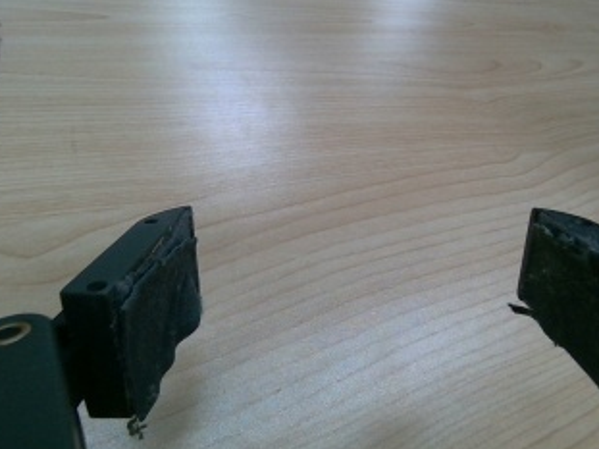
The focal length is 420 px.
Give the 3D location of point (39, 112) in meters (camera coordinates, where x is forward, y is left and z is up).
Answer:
(0.172, 0.105, 0.045)

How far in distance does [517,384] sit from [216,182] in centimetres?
12.6

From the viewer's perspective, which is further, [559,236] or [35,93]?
[35,93]

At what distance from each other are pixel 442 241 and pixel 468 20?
10.35 inches

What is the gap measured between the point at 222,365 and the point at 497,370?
8.6cm

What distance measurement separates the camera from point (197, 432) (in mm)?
105

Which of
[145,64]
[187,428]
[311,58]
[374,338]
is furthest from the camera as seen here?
[311,58]

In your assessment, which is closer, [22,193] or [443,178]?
[22,193]

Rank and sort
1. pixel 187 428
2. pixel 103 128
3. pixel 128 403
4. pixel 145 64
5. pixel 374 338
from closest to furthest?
pixel 128 403, pixel 187 428, pixel 374 338, pixel 103 128, pixel 145 64

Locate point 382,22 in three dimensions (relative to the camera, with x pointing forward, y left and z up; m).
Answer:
(0.302, -0.061, 0.148)

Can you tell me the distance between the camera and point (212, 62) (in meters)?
0.222

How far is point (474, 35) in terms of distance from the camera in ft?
1.050

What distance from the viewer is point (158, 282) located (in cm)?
7.7

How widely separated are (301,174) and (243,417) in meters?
0.099

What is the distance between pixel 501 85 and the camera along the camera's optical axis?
268 mm

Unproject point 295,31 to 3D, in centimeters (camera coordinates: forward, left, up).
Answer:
(26.4, 0.2, 12.2)

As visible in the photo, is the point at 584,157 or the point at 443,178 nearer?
the point at 443,178

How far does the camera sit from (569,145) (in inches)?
9.19

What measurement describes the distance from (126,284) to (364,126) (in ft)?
0.539

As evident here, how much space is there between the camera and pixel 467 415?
12.0 cm

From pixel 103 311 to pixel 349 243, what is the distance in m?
0.104

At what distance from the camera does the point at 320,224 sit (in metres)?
0.159

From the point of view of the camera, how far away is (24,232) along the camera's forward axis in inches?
5.31
